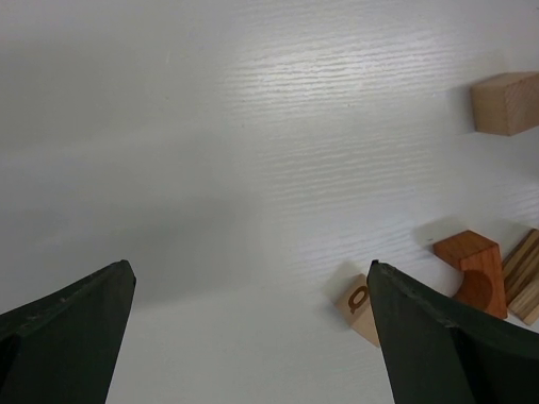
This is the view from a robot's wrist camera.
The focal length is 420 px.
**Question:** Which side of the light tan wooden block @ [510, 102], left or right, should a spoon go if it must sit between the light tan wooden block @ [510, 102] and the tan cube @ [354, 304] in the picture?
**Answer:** left

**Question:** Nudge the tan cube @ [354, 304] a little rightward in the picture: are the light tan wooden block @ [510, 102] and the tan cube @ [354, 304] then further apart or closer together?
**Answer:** closer together

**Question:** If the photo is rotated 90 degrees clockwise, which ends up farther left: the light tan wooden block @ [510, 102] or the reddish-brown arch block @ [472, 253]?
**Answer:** the reddish-brown arch block

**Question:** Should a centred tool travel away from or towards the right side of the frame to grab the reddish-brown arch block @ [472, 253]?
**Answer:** towards

